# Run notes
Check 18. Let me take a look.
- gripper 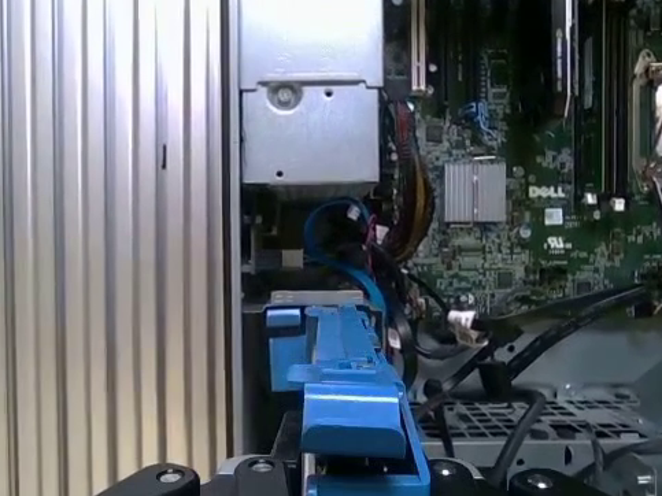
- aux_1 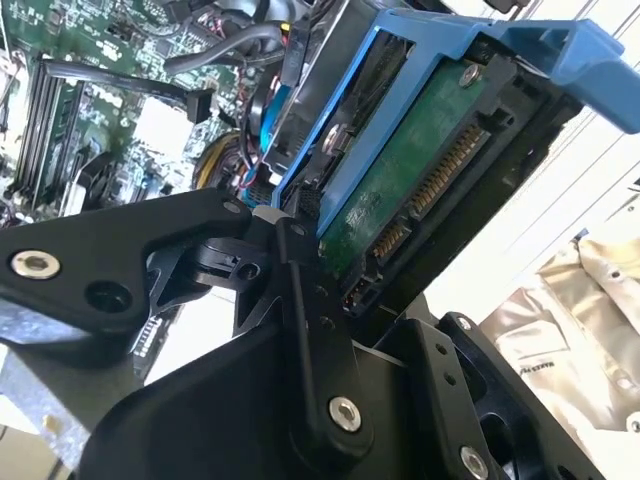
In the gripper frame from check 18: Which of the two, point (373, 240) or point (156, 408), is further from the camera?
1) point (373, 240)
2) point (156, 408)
2
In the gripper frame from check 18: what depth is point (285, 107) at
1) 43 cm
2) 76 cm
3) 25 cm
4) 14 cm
3
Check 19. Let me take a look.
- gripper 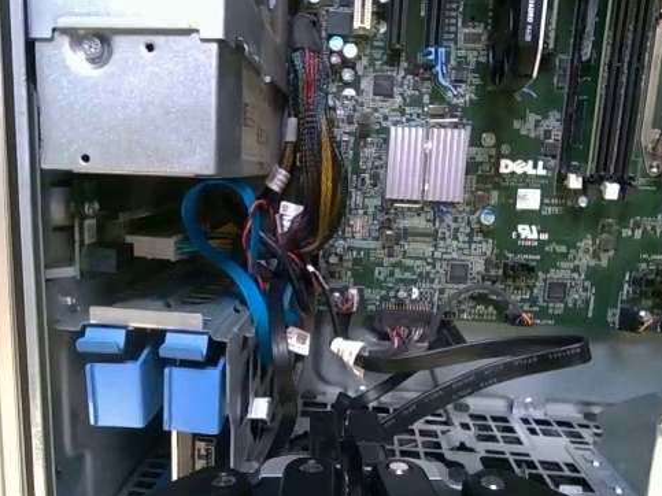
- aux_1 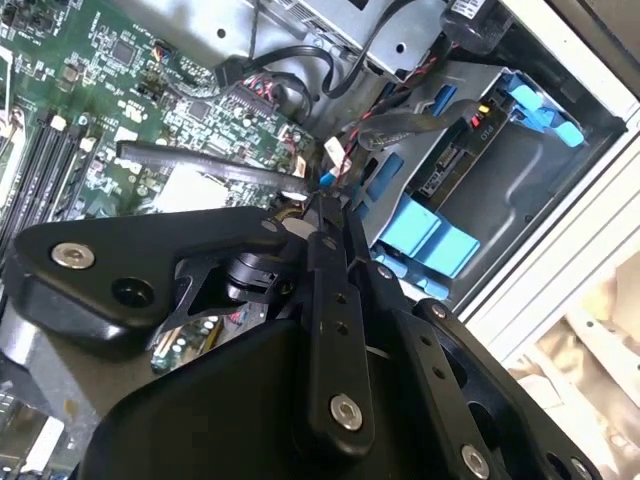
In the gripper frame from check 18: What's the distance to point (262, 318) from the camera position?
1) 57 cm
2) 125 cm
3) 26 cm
3
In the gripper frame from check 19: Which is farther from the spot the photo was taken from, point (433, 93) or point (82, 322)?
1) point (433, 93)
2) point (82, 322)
1
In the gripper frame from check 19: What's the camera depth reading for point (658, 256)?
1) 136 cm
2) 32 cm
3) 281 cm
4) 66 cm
2
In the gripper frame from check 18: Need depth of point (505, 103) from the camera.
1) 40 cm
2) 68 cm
1
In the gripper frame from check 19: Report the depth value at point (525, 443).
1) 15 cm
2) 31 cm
2
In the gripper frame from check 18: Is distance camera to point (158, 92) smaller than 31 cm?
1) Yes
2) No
2
